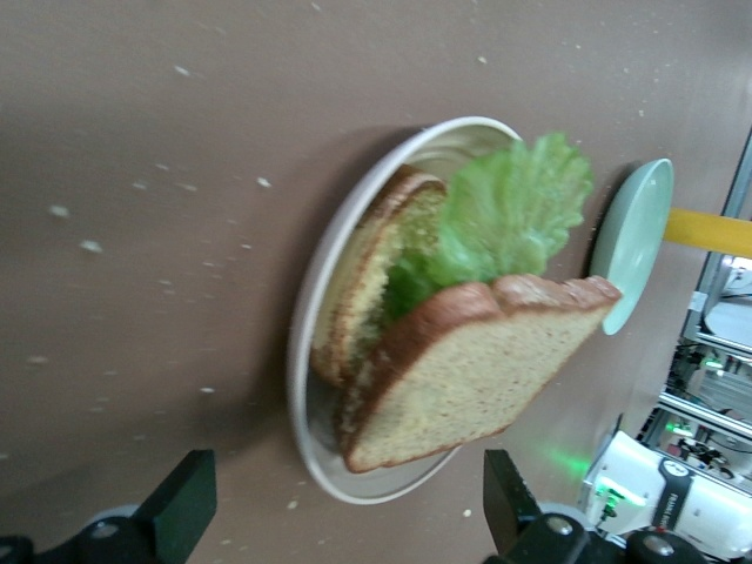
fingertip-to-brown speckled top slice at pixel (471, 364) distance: 0.060 m
